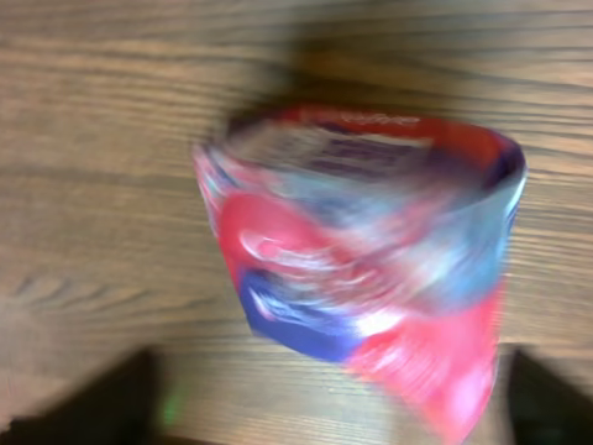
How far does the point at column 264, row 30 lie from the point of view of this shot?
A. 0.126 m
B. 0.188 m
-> B.
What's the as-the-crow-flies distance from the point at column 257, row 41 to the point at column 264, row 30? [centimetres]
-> 0.6 cm
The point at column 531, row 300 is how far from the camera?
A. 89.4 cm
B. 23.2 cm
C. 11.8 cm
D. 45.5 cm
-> B.
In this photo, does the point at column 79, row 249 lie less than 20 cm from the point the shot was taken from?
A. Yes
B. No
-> B.
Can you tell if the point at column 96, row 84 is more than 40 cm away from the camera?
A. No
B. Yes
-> A.
